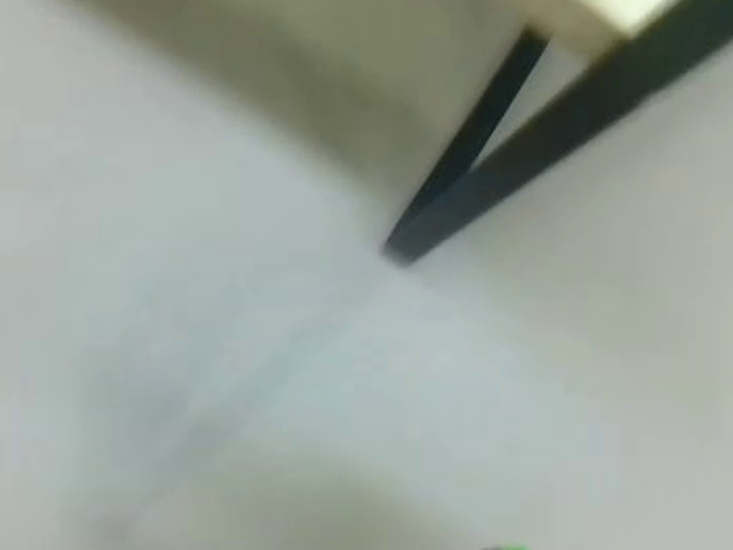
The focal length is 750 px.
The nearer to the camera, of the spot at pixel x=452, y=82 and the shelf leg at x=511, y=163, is the shelf leg at x=511, y=163.
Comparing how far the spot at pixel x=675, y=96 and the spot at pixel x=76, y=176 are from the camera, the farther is the spot at pixel x=675, y=96.
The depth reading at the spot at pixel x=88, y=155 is 25.4 centimeters.
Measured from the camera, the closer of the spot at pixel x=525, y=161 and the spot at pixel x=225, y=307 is the spot at pixel x=525, y=161.
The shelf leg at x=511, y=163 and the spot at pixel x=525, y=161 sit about 0.5 centimeters from each other.
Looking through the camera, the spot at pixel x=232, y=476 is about 24.6 centimeters away.
